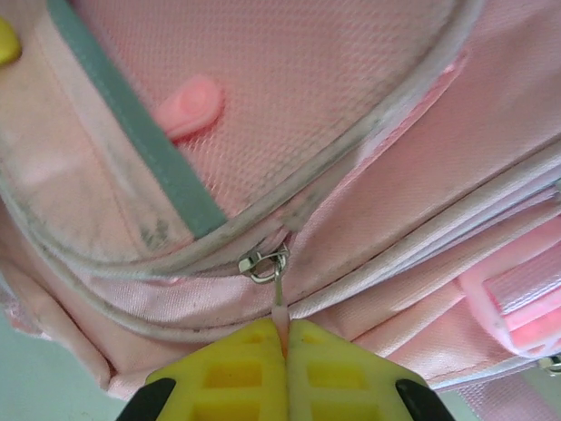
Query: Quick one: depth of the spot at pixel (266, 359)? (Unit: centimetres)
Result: I'd estimate 7.1 centimetres.
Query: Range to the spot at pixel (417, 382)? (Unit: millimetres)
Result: Maybe 63 millimetres.
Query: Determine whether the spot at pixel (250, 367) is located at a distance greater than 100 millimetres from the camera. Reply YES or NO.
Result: NO
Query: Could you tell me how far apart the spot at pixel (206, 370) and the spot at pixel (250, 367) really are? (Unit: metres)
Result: Looks like 0.009 metres.
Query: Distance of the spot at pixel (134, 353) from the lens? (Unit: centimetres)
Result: Somewhere near 13.7 centimetres.
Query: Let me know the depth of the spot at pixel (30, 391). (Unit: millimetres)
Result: The depth is 253 millimetres.
